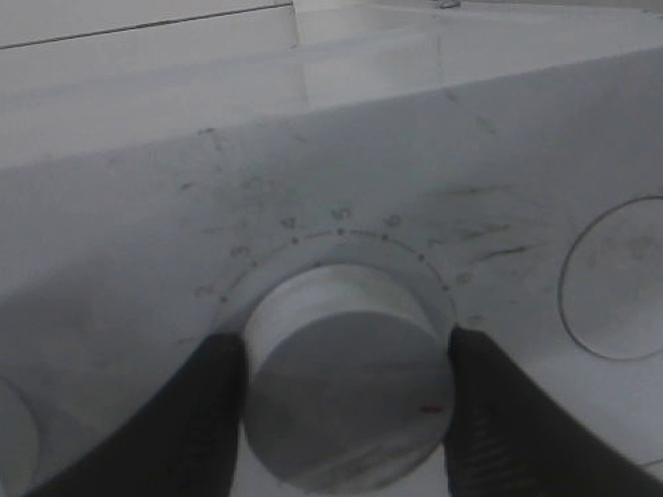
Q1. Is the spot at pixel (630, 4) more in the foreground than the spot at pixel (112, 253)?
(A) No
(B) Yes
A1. (A) No

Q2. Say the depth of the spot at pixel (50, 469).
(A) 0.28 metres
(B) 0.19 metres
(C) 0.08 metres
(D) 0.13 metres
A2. (D) 0.13 metres

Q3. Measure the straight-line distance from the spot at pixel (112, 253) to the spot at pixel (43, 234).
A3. 0.01 metres

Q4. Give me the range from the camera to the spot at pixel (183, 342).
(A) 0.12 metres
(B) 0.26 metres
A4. (A) 0.12 metres

